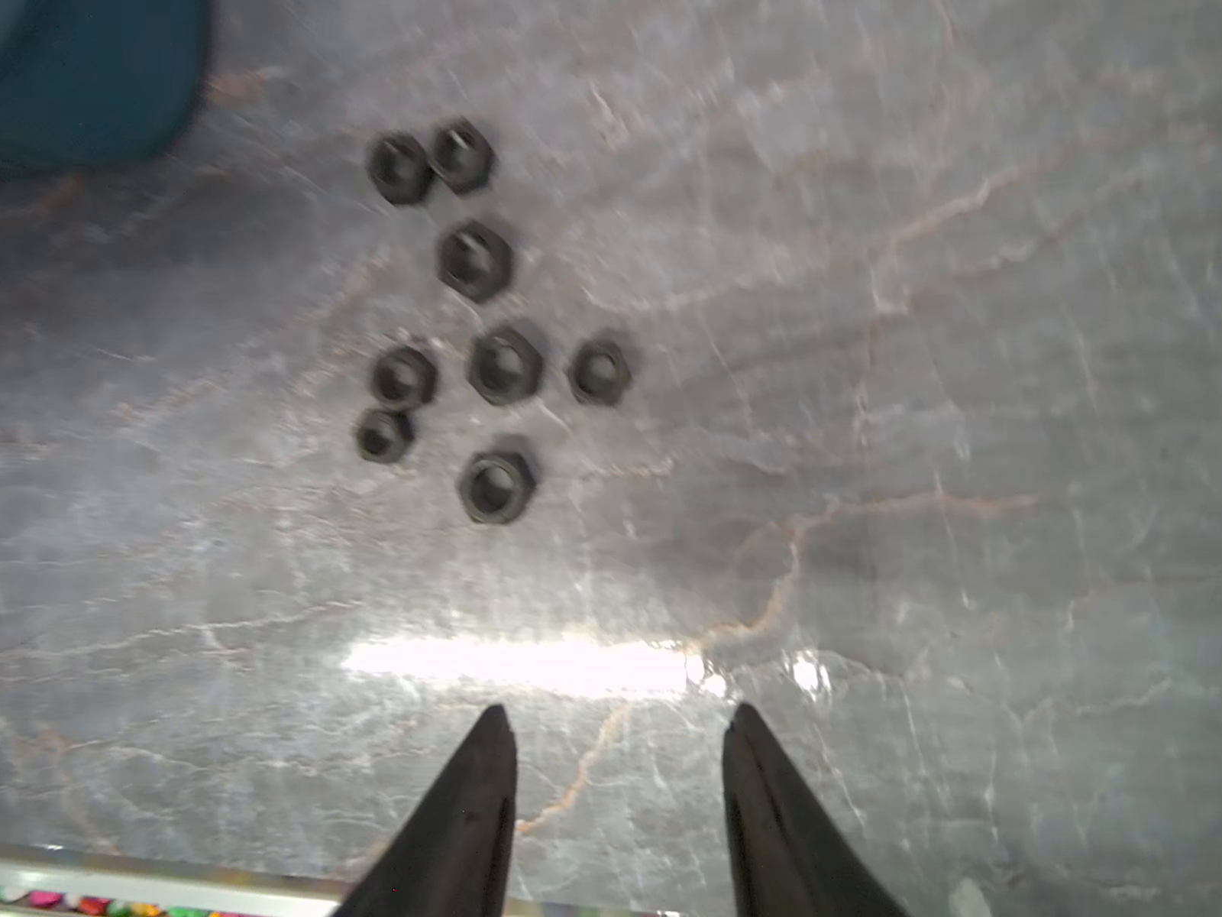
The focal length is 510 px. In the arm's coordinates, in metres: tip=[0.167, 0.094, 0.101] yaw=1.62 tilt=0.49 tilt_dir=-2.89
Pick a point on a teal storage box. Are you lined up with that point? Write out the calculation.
Teal storage box: pixel (17, 87)
Spot straight below the gripper: (640, 606)
Offset right in the image ≈ -0.174 m
Offset up in the image ≈ 0.147 m
Image right, in the arm's axes = (cos(yaw), sin(yaw)) = (cos(1.62), sin(1.62)) = (-0.049, 0.999)
Image up, in the arm's axes = (-sin(yaw), cos(yaw)) = (-0.999, -0.049)
Move = offset right · image right + offset up · image up = -0.174 · (-0.049, 0.999) + 0.147 · (-0.999, -0.049) = (-0.138, -0.181) m
New position = tip + move = (0.167, 0.094) + (-0.138, -0.181) = (0.029, -0.087) m
Distance to move = √((-0.138)² + (-0.181)²) = 0.228 m
Lined up (within 0.02 m)? 0.228 ≥ 0.02, so no
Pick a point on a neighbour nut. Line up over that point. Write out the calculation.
Neighbour nut: pixel (399, 166)
Spot straight below the gripper: (640, 606)
Offset right in the image ≈ -0.089 m
Offset up in the image ≈ 0.149 m
Image right, in the arm's axes = (cos(yaw), sin(yaw)) = (cos(1.62), sin(1.62)) = (-0.049, 0.999)
Image up, in the arm's axes = (-sin(yaw), cos(yaw)) = (-0.999, -0.049)
Move = offset right · image right + offset up · image up = -0.089 · (-0.049, 0.999) + 0.149 · (-0.999, -0.049) = (-0.144, -0.096) m
New position = tip + move = (0.167, 0.094) + (-0.144, -0.096) = (0.023, -0.002) m
Distance to move = √((-0.144)² + (-0.096)²) = 0.173 m
Lined up before the move (within 0.02 m)? 0.173 ≥ 0.02, so no
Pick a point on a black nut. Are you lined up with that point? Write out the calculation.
Black nut: pixel (475, 256)
Spot straight below the gripper: (640, 606)
Offset right in the image ≈ -0.059 m
Offset up in the image ≈ 0.117 m
Image right, in the arm's axes = (cos(yaw), sin(yaw)) = (cos(1.62), sin(1.62)) = (-0.049, 0.999)
Image up, in the arm's axes = (-sin(yaw), cos(yaw)) = (-0.999, -0.049)
Move = offset right · image right + offset up · image up = -0.059 · (-0.049, 0.999) + 0.117 · (-0.999, -0.049) = (-0.114, -0.065) m
New position = tip + move = (0.167, 0.094) + (-0.114, -0.065) = (0.053, 0.029) m
Distance to move = √((-0.114)² + (-0.065)²) = 0.131 m
Lined up (within 0.02 m)? 0.131 ≥ 0.02, so no
